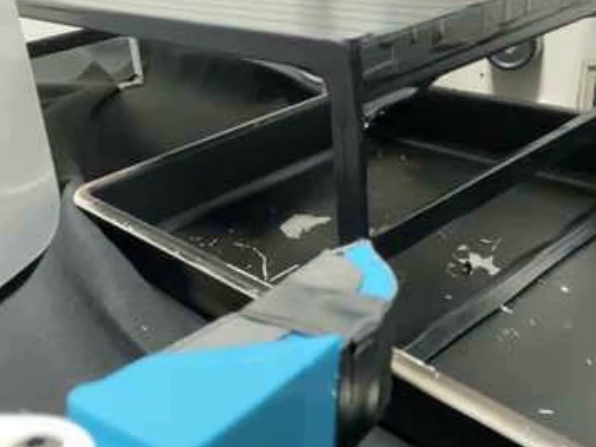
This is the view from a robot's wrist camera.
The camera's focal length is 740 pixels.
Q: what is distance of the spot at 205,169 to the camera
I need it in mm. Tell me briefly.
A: Measured from the camera, the spot at 205,169 is 475 mm away.
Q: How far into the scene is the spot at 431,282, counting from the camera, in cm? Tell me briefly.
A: The distance from the camera to the spot at 431,282 is 39.0 cm.
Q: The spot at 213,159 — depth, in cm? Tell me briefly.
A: The depth of the spot at 213,159 is 47.8 cm.
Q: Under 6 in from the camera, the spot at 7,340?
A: No.
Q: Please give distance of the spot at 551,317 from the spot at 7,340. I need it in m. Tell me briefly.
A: As the crow flies, the spot at 551,317 to the spot at 7,340 is 0.258 m.
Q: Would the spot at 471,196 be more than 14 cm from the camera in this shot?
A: Yes.
